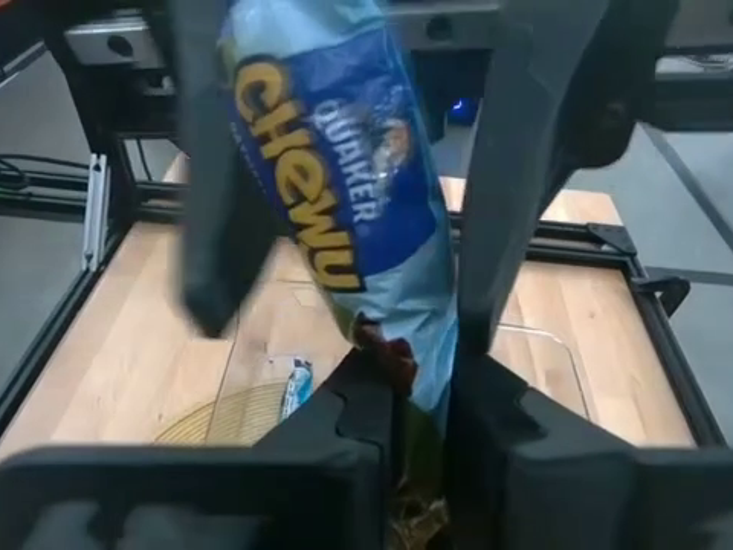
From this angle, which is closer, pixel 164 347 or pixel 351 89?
pixel 351 89

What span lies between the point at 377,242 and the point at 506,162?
2.5 centimetres

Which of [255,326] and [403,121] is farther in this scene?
[255,326]

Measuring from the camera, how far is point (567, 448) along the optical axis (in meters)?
0.058

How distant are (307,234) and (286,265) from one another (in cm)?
61.1

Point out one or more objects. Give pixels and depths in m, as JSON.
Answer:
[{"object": "blue bar", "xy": [330, 168], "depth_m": 0.072}, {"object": "wooden table", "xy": [164, 320], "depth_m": 0.599}]

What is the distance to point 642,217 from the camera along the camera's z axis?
230.5cm

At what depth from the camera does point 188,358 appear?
1.841ft

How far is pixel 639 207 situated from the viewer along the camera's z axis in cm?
236.4

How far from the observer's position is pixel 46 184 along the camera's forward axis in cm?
74.7

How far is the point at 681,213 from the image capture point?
2356 mm

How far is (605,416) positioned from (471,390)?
1.811 feet

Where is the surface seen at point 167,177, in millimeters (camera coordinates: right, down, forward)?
(-316, -154, 772)

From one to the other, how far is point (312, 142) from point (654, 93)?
0.105 metres

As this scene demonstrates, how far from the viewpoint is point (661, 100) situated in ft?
0.417

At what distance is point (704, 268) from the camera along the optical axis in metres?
2.079

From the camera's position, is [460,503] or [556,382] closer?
[460,503]

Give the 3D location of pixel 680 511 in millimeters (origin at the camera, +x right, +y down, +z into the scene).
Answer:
(22, 16, 34)
